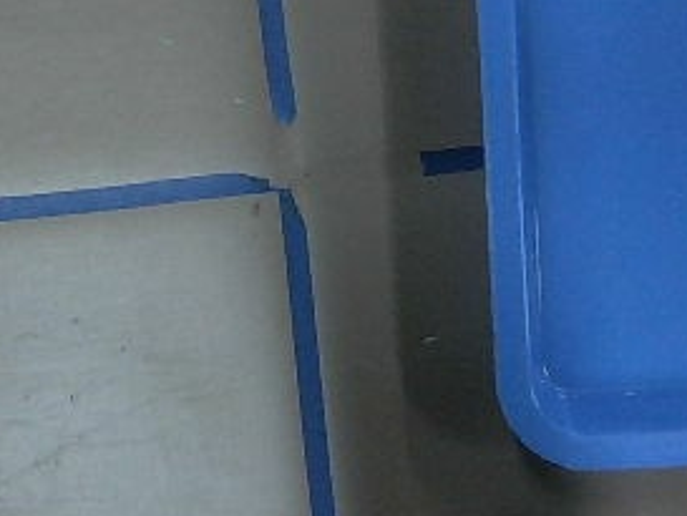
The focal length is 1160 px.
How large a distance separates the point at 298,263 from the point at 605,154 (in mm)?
137

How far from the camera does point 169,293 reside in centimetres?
49.7

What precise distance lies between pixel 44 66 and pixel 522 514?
27.9 cm

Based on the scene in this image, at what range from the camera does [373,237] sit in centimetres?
49.8

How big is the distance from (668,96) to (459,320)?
128 millimetres

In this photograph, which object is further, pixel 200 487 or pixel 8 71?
pixel 200 487

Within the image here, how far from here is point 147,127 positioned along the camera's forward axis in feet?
1.593

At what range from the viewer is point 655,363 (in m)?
0.512

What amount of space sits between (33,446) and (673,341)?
27.6 centimetres

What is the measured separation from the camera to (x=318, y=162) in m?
0.492

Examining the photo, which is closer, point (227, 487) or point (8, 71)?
point (8, 71)

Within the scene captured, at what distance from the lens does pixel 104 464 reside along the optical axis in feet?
1.661

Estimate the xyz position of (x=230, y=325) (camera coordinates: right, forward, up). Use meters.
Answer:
(-0.048, 0.500, -0.029)

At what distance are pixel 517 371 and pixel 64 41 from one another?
0.230m

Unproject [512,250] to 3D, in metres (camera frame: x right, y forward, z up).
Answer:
(0.066, 0.470, 0.003)

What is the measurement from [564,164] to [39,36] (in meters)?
0.228

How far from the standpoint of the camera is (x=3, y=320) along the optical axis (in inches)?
19.47

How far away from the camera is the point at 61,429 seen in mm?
503

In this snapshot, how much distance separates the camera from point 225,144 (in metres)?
0.488

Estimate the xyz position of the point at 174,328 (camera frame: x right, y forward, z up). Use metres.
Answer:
(-0.072, 0.499, -0.030)
